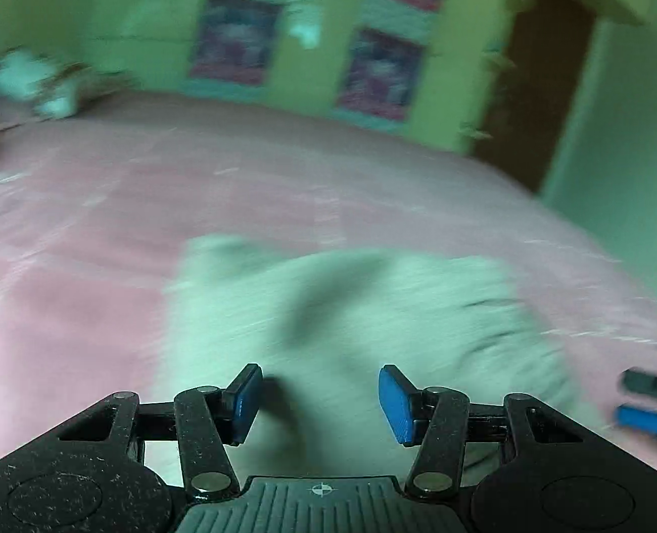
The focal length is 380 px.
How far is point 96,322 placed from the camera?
9.33 inches

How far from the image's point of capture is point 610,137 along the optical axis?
7.069ft

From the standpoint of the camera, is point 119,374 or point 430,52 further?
point 430,52

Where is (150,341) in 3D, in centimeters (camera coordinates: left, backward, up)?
(12.3, -23.9, -5.1)

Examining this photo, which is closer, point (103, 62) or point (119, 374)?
point (119, 374)

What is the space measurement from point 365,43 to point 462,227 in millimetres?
1499

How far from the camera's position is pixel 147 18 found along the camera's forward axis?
141.6 cm

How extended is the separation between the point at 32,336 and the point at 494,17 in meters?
2.35

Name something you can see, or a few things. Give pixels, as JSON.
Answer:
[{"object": "pale grey-white pants", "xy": [347, 317]}]

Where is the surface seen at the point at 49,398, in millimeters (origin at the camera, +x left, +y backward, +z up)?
(164, -168, -76)

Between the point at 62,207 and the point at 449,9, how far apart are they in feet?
6.71

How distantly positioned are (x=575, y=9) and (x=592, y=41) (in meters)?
0.31

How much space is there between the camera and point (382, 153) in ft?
3.21

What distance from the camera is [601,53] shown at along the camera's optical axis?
214.6cm

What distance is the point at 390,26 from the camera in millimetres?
1643

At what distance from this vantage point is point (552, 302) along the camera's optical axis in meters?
0.47

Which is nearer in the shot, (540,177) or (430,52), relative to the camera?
(430,52)

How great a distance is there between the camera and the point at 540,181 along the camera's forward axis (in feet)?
9.14
